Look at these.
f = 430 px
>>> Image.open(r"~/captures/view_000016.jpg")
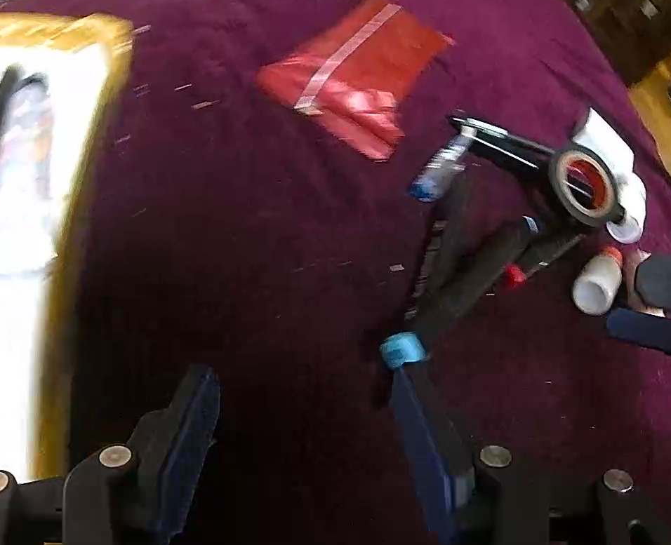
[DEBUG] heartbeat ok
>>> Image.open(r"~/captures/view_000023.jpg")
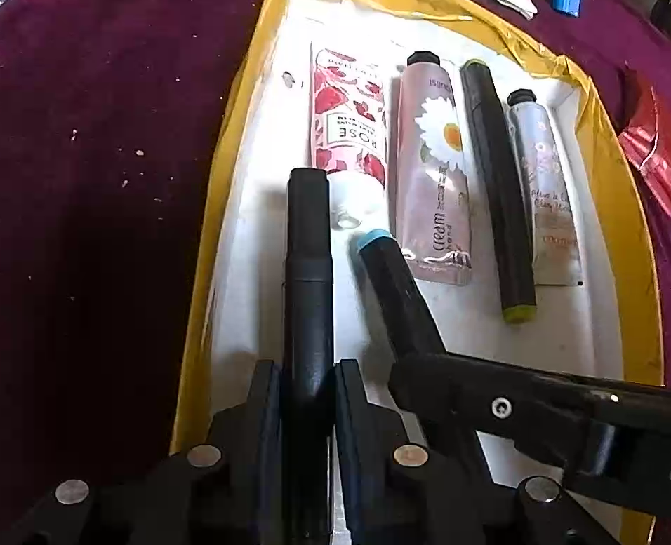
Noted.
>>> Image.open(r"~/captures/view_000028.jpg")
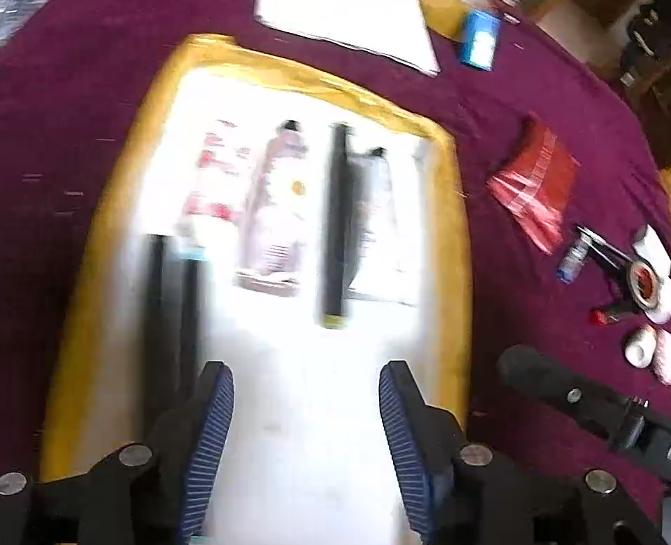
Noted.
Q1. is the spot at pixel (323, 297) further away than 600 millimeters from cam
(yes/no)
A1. no

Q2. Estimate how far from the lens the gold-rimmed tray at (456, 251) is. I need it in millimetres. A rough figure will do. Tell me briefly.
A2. Maybe 256 millimeters.

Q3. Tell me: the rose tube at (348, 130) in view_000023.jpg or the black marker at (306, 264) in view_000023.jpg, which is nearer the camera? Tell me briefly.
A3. It's the black marker.

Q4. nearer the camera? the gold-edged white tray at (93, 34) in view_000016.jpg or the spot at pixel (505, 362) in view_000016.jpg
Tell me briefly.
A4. Pretty sure it's the gold-edged white tray at (93, 34) in view_000016.jpg.

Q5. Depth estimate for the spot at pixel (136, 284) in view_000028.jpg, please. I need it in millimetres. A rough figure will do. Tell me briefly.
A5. Looks like 198 millimeters.

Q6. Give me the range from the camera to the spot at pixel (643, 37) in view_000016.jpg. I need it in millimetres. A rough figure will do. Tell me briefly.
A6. Somewhere near 2236 millimeters.

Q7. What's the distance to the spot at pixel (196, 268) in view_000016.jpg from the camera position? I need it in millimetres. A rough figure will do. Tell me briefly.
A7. I'd say 181 millimeters.

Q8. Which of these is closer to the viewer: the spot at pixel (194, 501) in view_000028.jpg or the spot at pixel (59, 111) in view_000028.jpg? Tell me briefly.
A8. The spot at pixel (194, 501) in view_000028.jpg.

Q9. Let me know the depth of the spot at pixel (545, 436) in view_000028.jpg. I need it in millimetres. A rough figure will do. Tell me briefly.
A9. About 291 millimeters.

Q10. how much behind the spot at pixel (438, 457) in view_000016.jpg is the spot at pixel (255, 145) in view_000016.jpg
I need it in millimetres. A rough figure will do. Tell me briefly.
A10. 142 millimeters, approximately.

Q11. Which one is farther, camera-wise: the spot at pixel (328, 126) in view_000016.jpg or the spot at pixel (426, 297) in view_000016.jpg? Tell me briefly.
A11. the spot at pixel (328, 126) in view_000016.jpg

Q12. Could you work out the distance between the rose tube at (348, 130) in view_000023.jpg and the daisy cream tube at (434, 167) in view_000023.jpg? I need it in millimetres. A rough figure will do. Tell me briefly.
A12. Roughly 40 millimeters in a straight line.

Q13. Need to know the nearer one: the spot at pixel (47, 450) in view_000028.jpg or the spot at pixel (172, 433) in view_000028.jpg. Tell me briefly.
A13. The spot at pixel (172, 433) in view_000028.jpg is nearer the lens.

